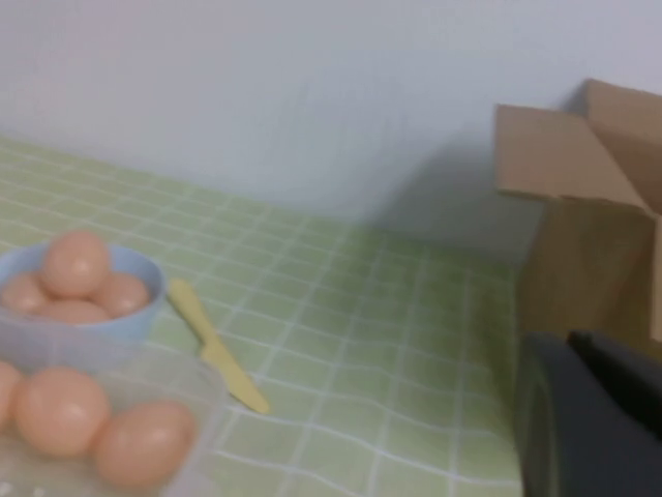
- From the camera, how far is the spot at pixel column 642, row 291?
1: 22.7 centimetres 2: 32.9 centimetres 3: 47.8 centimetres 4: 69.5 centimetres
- 2
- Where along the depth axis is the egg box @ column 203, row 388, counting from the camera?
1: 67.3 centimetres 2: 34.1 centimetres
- 2
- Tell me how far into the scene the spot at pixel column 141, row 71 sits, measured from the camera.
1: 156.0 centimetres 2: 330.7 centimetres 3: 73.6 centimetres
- 3
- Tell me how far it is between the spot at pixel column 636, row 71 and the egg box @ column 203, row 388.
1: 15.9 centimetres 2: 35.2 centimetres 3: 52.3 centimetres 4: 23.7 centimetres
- 3
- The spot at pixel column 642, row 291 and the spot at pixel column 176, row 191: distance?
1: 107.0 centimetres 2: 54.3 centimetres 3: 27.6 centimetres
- 2
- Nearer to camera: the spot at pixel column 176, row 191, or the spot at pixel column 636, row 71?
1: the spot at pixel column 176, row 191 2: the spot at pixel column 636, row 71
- 2
